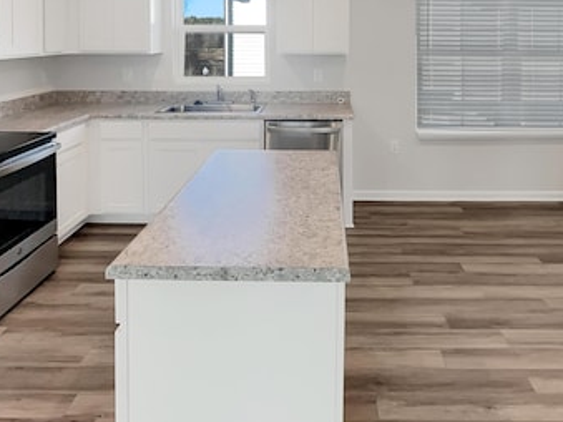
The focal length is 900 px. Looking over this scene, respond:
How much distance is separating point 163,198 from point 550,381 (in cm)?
378

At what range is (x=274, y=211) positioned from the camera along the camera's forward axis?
2.82m

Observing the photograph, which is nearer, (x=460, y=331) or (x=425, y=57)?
(x=460, y=331)

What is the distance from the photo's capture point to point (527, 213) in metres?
7.42

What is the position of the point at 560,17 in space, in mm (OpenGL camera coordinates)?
(2419, 1679, -7777)

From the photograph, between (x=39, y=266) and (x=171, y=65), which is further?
(x=171, y=65)

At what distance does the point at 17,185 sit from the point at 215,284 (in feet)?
9.16

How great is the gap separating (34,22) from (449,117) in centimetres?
364

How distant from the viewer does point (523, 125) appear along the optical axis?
7.91 m

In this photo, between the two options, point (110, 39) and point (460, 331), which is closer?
point (460, 331)

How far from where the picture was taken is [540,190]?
26.0ft

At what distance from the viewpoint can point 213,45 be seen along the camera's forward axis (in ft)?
25.2

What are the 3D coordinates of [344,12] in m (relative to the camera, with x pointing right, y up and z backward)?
(0.51, 1.60, -7.23)

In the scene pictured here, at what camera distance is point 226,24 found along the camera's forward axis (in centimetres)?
766

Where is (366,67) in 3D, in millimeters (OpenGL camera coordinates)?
(733, 1243, -7758)

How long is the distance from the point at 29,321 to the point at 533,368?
2.43 meters

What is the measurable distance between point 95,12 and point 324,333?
5.49m

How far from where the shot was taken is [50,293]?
5.01 meters

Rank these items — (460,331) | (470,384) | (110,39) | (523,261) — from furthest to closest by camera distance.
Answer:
(110,39) > (523,261) > (460,331) > (470,384)

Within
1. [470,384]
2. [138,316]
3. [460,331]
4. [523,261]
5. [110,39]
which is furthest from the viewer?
[110,39]

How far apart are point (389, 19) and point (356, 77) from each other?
0.57 meters

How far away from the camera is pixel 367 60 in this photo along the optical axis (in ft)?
25.4

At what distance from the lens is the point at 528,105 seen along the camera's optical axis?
7.89 metres
